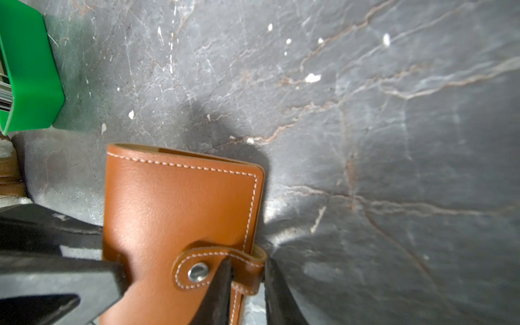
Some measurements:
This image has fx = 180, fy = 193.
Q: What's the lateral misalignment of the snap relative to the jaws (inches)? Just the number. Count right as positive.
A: -0.9
